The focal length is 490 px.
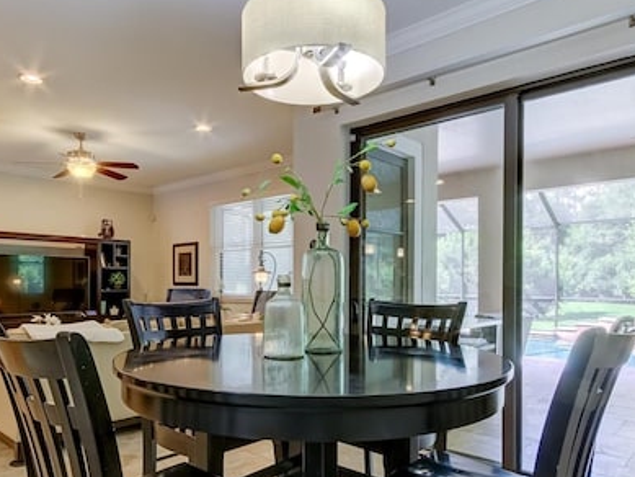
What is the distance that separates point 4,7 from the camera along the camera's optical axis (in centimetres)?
289

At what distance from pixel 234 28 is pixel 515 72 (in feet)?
5.65

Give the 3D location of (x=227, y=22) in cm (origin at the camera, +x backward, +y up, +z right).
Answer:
(-313, 133, -57)

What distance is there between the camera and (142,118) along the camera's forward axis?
489 cm

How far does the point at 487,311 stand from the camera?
330 cm

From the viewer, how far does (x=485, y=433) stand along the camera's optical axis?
3.58 m

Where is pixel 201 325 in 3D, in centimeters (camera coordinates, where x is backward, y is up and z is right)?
(-235, -43, -57)

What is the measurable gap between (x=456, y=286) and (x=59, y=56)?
3257mm

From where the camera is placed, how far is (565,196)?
3381 millimetres

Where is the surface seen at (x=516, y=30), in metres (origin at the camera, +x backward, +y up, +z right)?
(-2.87, 1.14, 1.09)

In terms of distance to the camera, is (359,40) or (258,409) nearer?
(258,409)

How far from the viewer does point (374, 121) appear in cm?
366

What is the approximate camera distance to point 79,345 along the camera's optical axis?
83 cm

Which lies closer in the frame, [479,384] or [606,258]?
[479,384]

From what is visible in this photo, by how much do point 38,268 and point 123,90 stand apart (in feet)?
13.0

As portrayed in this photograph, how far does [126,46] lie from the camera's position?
340 centimetres

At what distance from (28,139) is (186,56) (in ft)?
10.1

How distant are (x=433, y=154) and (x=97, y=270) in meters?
5.65

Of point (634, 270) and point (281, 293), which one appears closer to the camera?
point (281, 293)

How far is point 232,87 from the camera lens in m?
4.17

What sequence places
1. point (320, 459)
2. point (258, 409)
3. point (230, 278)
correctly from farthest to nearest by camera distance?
point (230, 278) → point (320, 459) → point (258, 409)

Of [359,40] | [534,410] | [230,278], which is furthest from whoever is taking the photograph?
[230,278]

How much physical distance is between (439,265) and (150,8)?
2521mm
